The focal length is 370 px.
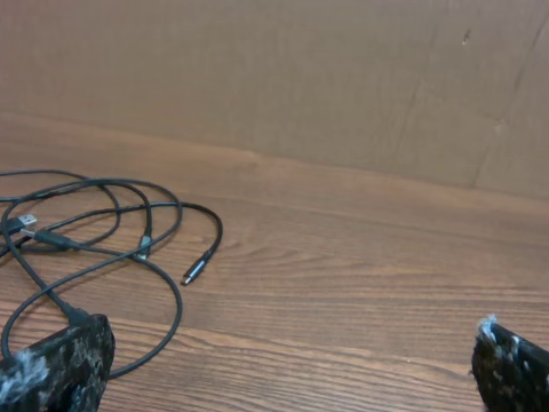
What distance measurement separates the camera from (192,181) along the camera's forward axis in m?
0.509

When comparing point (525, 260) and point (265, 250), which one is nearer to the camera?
point (265, 250)

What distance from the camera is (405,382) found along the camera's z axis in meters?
0.277

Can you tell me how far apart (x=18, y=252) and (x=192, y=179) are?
0.220m

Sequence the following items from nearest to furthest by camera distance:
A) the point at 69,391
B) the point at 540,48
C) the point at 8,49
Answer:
the point at 69,391 → the point at 540,48 → the point at 8,49

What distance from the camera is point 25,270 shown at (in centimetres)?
33.2

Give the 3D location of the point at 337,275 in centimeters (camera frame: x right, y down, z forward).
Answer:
(6.5, 7.1, 37.6)

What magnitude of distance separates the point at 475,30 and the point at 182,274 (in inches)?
20.13

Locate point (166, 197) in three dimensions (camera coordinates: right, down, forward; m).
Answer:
(-0.132, -0.011, 0.463)

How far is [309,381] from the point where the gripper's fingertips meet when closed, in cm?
19.9

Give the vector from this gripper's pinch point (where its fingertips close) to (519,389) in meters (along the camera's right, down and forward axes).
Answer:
(0.046, 0.004, -0.022)

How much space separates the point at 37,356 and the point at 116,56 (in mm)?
599

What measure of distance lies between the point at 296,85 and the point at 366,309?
14.42 inches

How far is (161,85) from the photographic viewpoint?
59.0cm

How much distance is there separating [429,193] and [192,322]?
42.3 cm

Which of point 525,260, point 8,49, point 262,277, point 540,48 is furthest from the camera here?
point 8,49

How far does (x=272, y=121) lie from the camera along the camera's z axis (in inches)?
23.57

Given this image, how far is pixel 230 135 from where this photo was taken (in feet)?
2.024

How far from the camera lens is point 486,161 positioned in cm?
59.5

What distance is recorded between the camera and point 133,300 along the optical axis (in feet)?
1.039

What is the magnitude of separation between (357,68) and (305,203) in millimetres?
224

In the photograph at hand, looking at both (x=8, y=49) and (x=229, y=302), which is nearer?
(x=229, y=302)

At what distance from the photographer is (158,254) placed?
14.62 inches

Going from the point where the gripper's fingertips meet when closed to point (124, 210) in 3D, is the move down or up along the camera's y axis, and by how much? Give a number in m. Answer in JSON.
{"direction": "up", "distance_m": 0.030}

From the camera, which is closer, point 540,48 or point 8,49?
point 540,48

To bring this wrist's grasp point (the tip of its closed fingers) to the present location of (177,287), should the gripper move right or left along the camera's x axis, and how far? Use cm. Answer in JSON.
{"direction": "left", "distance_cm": 9.1}

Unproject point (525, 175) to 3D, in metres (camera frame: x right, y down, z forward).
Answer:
(0.426, -0.052, 0.600)
